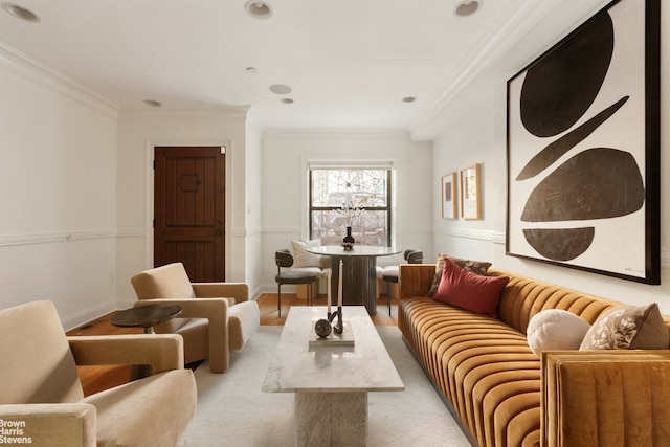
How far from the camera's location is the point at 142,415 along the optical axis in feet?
4.22

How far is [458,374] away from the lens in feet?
5.52

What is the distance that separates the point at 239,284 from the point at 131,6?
2386 mm

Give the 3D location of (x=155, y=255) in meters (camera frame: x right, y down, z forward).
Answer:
(-2.47, 0.45, 4.48)

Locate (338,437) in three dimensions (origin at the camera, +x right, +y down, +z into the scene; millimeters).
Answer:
(18, 1049, 1596)

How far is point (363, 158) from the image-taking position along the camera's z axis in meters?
5.47

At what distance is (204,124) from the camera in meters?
4.43

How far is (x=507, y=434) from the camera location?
1.29 meters

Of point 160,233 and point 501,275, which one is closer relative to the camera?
point 501,275

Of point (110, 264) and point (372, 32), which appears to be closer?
point (372, 32)

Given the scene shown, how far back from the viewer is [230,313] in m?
2.75

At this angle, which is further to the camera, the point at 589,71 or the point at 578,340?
the point at 589,71

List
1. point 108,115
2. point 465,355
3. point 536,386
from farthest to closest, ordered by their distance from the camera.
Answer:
point 108,115, point 465,355, point 536,386

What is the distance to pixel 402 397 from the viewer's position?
2.21 meters

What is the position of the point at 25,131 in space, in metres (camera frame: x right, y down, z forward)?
(-2.98, -0.89, 3.13)

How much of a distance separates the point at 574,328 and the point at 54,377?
2.47 metres

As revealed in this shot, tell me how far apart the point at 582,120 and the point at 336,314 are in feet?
6.75

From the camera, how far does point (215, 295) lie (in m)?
3.14

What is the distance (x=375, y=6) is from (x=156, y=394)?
2.68 m

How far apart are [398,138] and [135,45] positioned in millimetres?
3855

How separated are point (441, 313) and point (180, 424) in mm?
1883

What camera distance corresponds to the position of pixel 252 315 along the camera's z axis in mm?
3004

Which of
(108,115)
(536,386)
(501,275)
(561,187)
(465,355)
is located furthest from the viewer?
(108,115)
